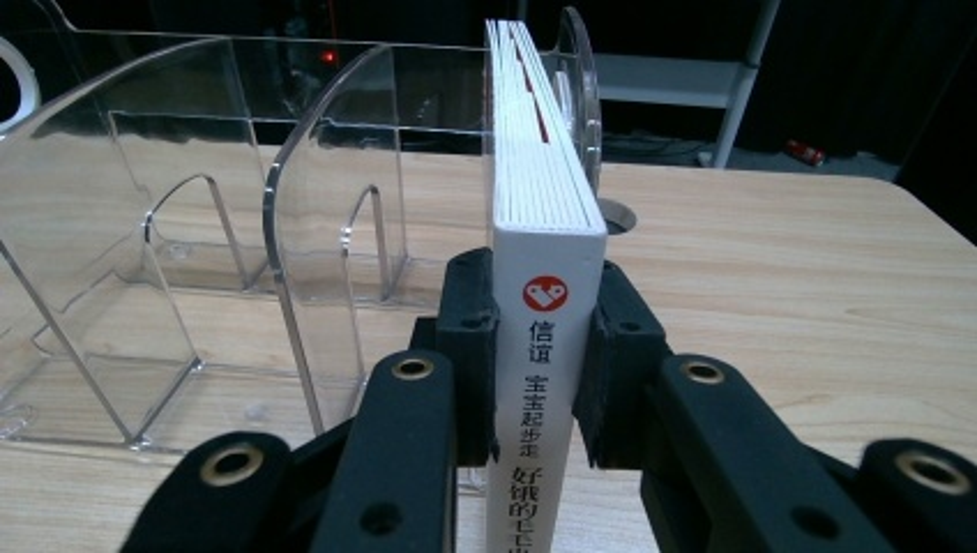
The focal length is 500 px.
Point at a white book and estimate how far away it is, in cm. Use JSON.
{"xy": [547, 222], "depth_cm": 7.8}
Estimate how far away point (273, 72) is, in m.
0.238
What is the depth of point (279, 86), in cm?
24.2
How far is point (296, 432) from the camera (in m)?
0.210
